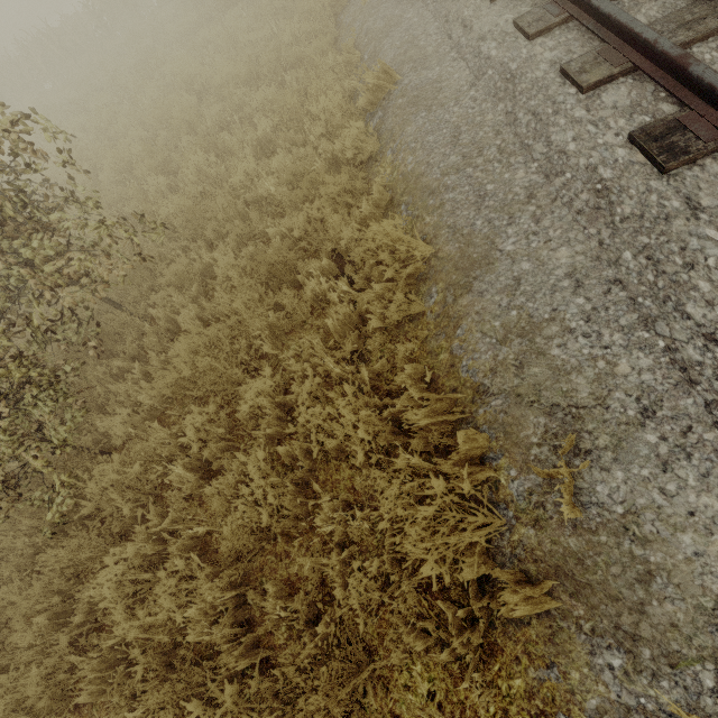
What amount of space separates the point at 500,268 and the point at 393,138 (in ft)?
8.67

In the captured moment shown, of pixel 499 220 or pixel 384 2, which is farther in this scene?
pixel 384 2

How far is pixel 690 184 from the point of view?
8.01 ft

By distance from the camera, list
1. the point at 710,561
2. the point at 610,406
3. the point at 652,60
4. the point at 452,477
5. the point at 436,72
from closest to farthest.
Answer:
the point at 710,561 < the point at 610,406 < the point at 452,477 < the point at 652,60 < the point at 436,72

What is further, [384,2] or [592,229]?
[384,2]

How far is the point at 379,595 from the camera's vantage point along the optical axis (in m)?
2.45

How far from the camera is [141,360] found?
490 centimetres

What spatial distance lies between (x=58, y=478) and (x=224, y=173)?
4.67 meters

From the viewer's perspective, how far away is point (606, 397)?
7.22 ft

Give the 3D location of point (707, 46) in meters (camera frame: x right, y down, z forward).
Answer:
(2.83, -2.54, 2.92)

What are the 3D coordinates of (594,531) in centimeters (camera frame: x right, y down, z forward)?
(128, 94, 196)

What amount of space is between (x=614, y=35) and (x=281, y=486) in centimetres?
500

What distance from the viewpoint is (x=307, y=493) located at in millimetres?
3205

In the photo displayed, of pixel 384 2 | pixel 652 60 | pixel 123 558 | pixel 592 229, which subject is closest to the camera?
pixel 592 229

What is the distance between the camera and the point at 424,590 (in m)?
2.55

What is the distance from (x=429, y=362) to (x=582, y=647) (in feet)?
6.71

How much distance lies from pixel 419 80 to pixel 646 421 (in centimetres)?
470

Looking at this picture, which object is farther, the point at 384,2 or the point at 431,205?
the point at 384,2

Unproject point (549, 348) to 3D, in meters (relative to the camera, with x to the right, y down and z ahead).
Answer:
(1.30, -0.07, 2.46)

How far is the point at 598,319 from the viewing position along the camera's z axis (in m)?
2.42

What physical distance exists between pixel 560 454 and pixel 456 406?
2.82 ft

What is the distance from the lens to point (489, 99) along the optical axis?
153 inches

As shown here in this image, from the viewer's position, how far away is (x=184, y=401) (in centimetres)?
431
